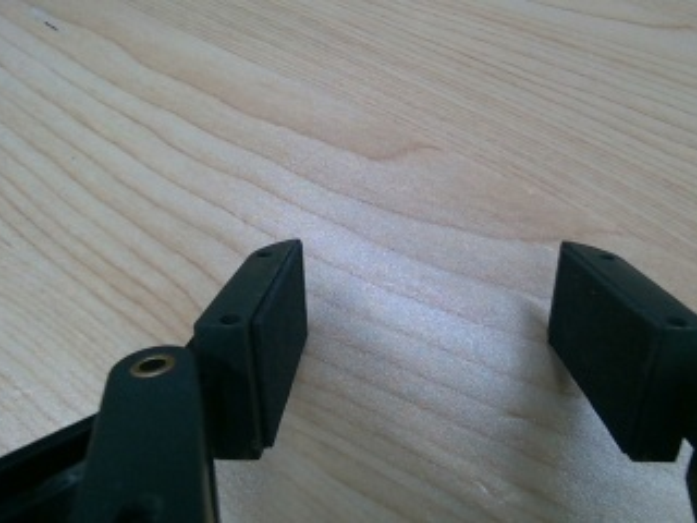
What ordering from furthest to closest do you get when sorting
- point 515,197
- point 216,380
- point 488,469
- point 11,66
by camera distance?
point 11,66 > point 515,197 > point 488,469 > point 216,380

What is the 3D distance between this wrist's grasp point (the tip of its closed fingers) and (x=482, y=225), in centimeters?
2.5

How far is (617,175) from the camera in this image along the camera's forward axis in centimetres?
12.7

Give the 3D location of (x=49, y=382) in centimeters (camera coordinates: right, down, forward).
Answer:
(-6.6, 2.7, 11.0)

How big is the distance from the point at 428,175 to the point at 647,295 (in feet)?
0.235

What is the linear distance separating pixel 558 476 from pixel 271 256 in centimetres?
7.3

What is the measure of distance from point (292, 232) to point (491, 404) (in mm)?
65

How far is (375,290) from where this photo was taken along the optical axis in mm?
116

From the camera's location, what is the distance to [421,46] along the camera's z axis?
6.18 inches

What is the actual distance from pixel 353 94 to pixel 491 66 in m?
0.046

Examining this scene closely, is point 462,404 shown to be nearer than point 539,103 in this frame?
Yes

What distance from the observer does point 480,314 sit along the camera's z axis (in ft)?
0.363

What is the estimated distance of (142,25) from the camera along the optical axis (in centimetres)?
17.0

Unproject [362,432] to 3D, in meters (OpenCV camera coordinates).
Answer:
(0.003, 0.036, 0.100)

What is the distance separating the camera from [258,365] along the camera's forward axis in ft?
0.228

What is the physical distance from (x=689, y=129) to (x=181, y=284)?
5.94 inches

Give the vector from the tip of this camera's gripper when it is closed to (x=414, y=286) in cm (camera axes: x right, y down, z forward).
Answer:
(-0.3, 0.0, 0.4)

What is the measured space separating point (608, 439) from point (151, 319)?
10.6 centimetres

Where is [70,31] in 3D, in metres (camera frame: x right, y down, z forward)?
(-0.094, -0.078, 0.170)

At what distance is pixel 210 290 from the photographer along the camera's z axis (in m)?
0.119

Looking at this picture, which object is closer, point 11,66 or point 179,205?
point 179,205

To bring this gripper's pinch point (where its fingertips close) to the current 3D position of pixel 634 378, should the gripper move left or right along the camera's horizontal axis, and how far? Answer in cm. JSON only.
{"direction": "right", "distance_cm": 2.4}

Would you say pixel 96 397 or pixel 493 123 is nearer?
pixel 96 397

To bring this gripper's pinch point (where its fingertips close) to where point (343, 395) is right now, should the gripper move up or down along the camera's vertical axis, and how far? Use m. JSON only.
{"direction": "down", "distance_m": 0.023}

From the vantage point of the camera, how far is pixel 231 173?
13.6 cm

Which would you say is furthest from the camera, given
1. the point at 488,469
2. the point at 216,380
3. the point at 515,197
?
the point at 515,197

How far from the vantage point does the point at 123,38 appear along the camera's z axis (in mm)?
167
